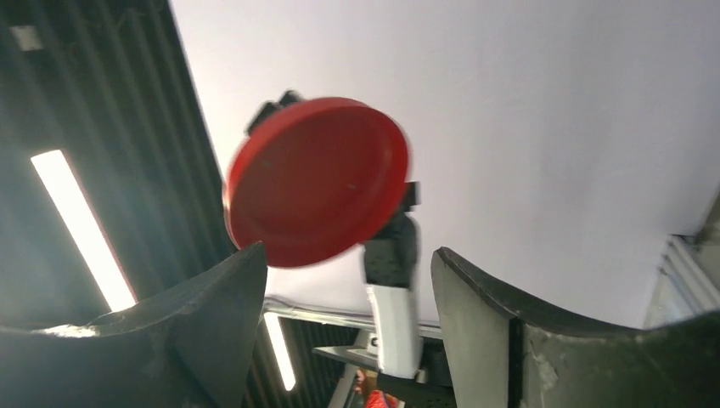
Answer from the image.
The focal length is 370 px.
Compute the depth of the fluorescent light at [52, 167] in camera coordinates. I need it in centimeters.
167.0 centimeters
